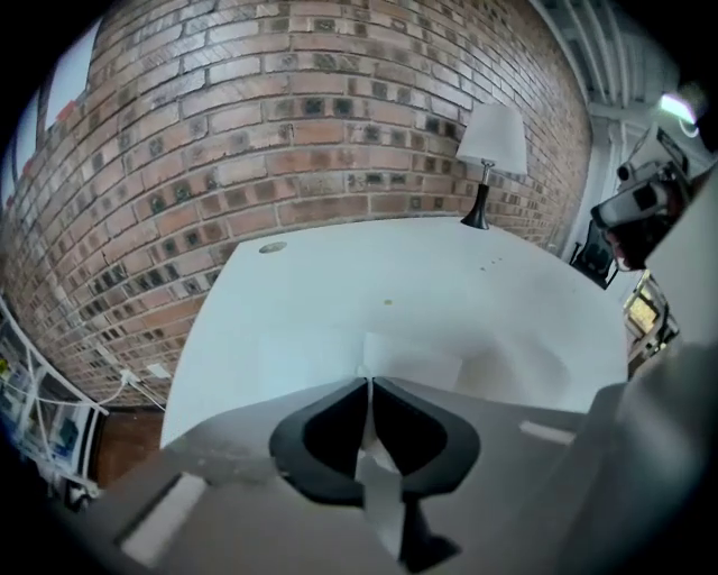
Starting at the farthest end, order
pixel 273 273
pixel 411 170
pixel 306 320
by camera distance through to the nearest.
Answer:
pixel 411 170, pixel 273 273, pixel 306 320

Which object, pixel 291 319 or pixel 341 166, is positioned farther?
pixel 341 166

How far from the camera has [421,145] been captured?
378 mm

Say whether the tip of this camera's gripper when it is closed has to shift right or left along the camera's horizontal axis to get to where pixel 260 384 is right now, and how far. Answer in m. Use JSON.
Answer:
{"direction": "left", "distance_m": 0.088}

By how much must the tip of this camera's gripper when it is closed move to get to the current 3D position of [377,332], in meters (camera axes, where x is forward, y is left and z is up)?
(0.042, -0.004, 0.017)

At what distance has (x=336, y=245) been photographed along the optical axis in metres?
0.316

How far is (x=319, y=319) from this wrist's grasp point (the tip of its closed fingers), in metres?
0.081

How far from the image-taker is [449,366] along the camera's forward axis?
0.128 m

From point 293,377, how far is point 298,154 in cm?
42.8

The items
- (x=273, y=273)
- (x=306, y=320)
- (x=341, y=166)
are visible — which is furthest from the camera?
(x=341, y=166)

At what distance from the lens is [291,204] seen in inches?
14.26

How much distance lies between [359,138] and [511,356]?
49.9 centimetres

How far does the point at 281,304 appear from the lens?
181mm

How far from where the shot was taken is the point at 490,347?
0.440 feet

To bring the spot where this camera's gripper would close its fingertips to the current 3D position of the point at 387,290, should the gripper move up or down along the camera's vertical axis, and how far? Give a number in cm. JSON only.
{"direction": "up", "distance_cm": 5.7}

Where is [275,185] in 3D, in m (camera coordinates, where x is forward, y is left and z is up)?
(0.324, 0.202, 0.245)

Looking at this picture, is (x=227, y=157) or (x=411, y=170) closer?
(x=227, y=157)

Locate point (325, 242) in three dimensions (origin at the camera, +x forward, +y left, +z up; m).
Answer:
(0.330, 0.077, 0.103)

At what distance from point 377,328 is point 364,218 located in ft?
1.261

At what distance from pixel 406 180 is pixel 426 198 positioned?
0.323 feet

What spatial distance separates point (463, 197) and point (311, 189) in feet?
1.764

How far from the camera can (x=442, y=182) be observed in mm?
469

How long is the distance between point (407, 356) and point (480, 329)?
3.39 inches

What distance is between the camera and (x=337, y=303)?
0.603 ft

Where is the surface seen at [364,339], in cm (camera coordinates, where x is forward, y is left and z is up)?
(14.3, 0.0, -4.0)

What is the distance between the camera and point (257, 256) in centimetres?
28.7

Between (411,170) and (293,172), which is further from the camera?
(411,170)
